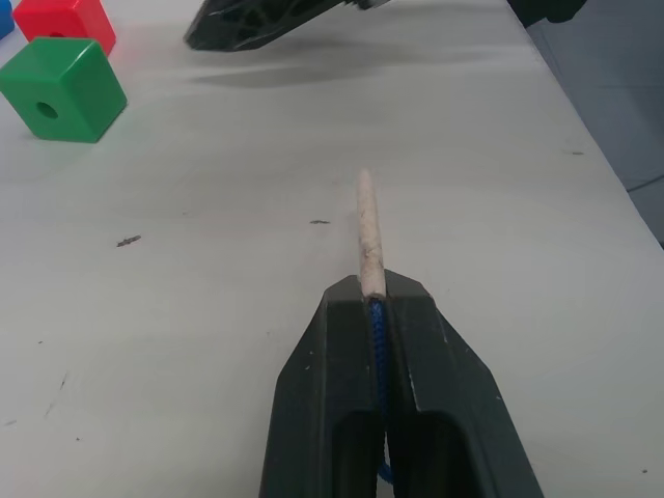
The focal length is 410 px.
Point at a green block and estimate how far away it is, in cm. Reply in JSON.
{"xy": [60, 85], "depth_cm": 14.7}
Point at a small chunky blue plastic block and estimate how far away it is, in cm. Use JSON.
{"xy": [3, 28], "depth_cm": 22.6}
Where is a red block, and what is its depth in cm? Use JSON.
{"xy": [39, 18], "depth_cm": 18.5}
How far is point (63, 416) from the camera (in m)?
0.101
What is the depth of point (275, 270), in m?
0.123
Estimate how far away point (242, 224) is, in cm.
13.5
